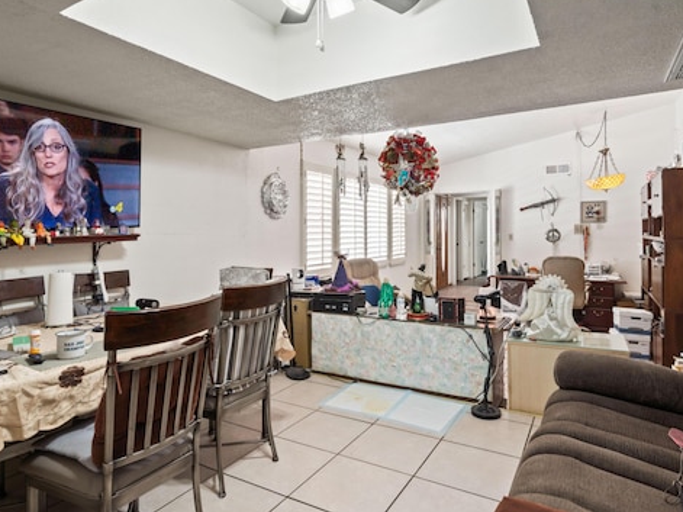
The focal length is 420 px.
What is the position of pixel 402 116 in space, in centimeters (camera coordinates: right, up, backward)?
(50, 114, -338)

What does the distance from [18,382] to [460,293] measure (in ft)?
24.7

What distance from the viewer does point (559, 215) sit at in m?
6.84

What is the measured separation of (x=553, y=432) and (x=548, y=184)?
6138mm

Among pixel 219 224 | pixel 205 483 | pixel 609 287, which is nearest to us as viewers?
pixel 205 483

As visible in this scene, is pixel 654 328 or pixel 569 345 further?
pixel 654 328

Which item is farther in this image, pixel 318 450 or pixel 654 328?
pixel 654 328

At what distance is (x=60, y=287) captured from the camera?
2.45 m

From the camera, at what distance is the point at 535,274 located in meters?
6.12

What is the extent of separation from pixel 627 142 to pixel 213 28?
20.8ft

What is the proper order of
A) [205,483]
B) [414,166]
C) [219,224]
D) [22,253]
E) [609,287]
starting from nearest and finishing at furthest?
[205,483] < [22,253] < [414,166] < [219,224] < [609,287]

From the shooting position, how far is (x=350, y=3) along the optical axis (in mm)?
1768

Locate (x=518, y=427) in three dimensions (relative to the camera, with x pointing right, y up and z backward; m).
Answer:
(1.22, -1.18, -2.89)

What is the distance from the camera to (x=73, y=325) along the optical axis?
252 cm

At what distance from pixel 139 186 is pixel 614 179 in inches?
229

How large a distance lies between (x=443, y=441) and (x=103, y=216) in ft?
9.37

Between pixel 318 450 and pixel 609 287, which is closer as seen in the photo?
pixel 318 450

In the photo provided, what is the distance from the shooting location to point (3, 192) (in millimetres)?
2540

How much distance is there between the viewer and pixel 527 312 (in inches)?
120

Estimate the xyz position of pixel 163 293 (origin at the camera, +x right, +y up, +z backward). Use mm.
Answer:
(-1554, -325, -3693)

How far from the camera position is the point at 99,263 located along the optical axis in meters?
3.23

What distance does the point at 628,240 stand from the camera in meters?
6.30

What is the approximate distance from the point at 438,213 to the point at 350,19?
5928 millimetres
